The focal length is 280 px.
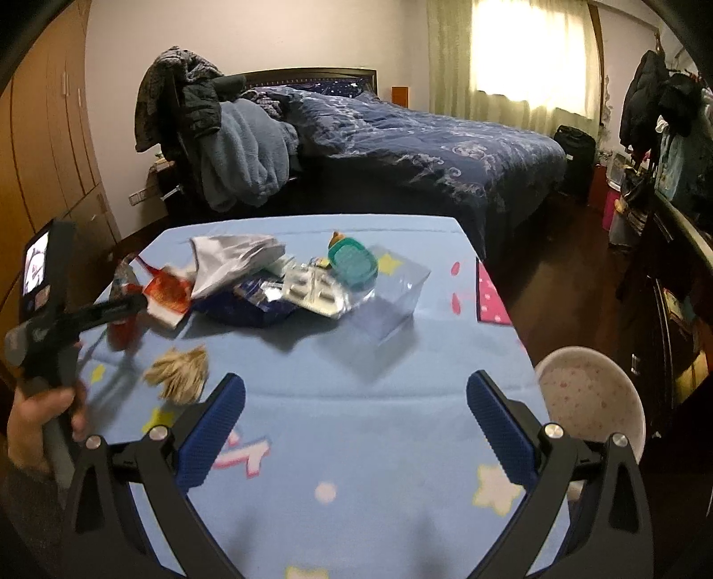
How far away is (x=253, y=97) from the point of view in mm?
761

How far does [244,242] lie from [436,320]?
0.229m

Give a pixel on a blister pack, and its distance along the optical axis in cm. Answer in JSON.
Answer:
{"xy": [312, 289], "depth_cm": 26.6}

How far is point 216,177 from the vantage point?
0.667m

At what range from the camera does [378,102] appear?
2.131 m

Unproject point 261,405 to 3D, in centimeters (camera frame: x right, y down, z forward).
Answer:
(-7.3, 8.2, 18.7)

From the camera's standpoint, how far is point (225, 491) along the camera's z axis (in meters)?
0.133

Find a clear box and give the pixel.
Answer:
(392, 302)

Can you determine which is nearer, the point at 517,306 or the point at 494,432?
the point at 494,432

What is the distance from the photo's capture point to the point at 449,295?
27.5 cm

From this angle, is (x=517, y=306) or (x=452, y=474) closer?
(x=452, y=474)

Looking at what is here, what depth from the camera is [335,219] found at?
0.422 m

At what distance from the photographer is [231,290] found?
24.0cm

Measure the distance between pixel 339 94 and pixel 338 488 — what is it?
254.0 cm

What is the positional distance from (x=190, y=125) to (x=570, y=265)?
1.785 m

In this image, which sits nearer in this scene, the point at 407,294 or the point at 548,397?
the point at 407,294

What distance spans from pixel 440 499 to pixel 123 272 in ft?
1.147

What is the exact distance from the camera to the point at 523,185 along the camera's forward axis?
2.439 feet

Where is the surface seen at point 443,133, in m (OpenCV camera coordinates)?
(0.273, -0.516, 0.731)
